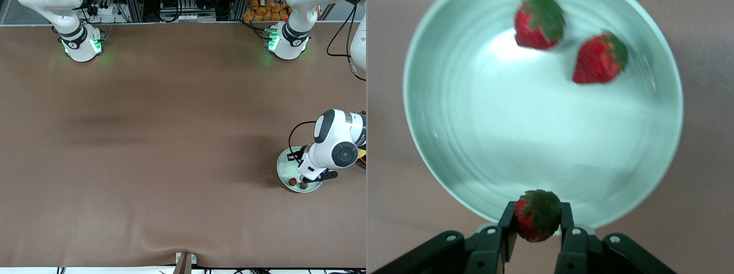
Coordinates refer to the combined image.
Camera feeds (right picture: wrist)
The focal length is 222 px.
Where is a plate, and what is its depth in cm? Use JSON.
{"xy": [539, 131], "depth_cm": 18.0}
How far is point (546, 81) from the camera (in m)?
0.16
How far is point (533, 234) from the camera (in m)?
0.13
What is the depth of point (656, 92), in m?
0.15
